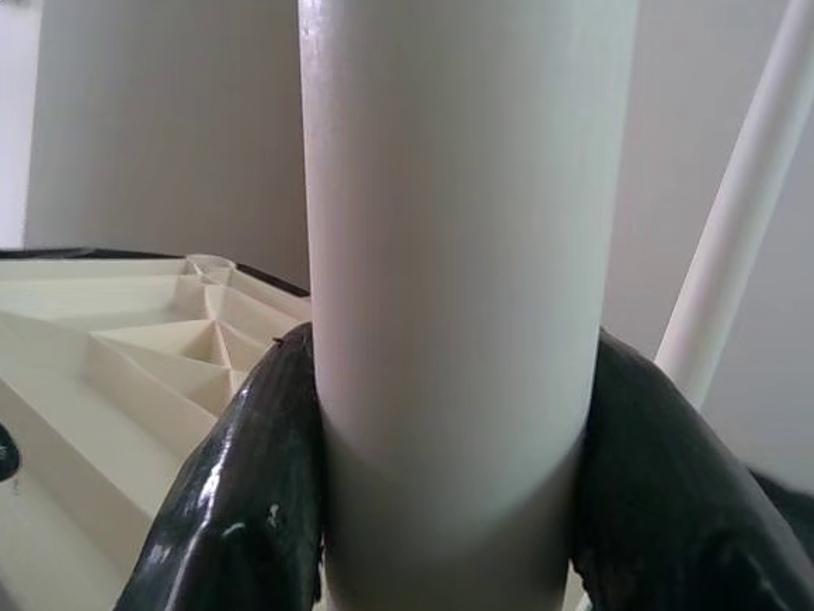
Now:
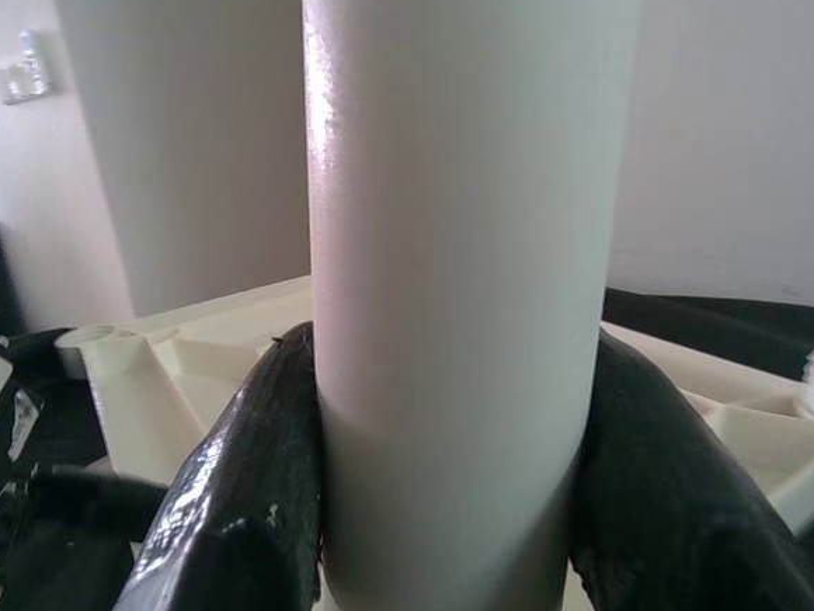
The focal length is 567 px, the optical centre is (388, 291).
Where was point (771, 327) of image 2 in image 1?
hidden
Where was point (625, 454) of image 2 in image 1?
on the gripper
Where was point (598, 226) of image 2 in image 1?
on the gripper
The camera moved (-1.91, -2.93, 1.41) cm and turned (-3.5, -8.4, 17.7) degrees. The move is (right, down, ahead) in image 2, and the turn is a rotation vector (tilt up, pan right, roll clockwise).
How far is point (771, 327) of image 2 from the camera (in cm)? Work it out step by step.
In image 1: hidden, so can't triangulate
Depth ≈ 43.6 cm
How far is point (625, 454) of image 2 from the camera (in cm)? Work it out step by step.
In image 1: it moves with the camera, so can't triangulate
Depth ≈ 6.2 cm
